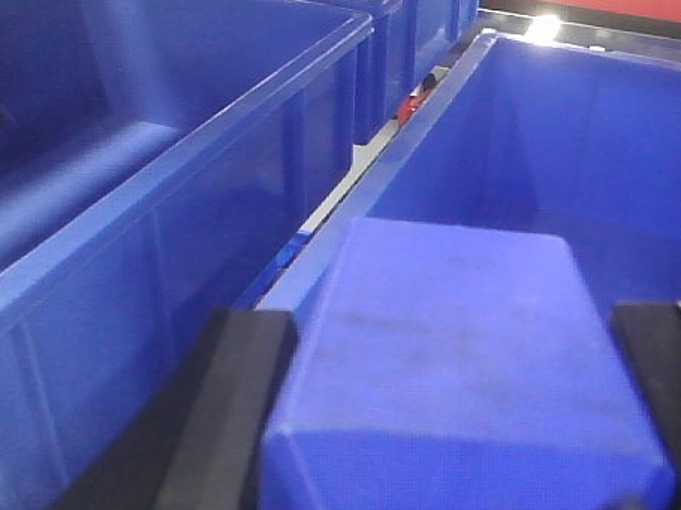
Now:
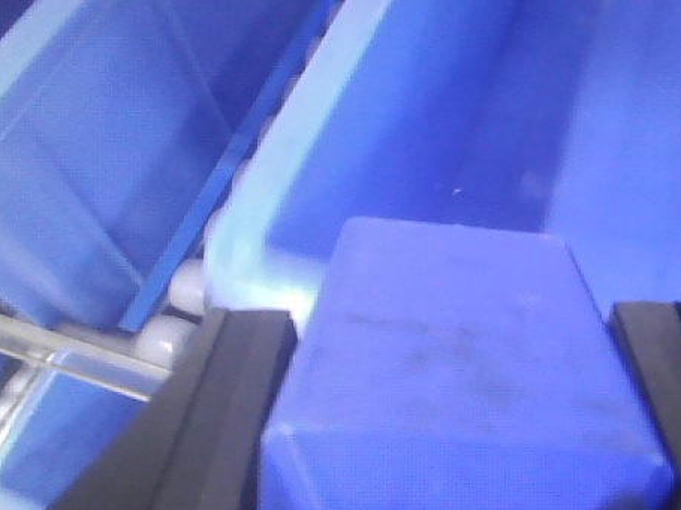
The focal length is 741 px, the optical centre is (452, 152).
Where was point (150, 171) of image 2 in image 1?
[104, 387]
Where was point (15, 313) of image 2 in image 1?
out of view
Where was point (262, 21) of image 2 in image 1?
[222, 272]
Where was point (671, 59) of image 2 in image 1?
hidden
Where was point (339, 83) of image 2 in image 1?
[294, 299]
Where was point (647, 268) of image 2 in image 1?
hidden
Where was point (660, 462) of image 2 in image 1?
on the gripper
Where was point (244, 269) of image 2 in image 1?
hidden
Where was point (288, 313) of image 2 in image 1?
on the gripper
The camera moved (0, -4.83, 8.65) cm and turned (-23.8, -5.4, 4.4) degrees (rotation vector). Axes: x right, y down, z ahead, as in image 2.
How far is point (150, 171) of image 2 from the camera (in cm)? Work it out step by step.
Same point in image 1: (104, 387)
Lens distortion: small
With the camera's turn undone = (104, 387) rotated by (23.8, 5.4, -4.4) degrees = (206, 90)
Disparity in y = 90 - 171 = -81 px
Pixels from centre = 90 - 152 = -62 px
Depth = (focal length × move down - pixels from centre × move ahead) / disparity = (741 × (-4.83) - (-62) × 8.65) / (-81) = (-3579.03 - (-536.3)) / (-81) = -3042.73 / (-81) = 37.6 cm
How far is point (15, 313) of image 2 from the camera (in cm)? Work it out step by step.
Same point in image 1: out of view, so can't triangulate
Estimated depth ≈ 34.0 cm
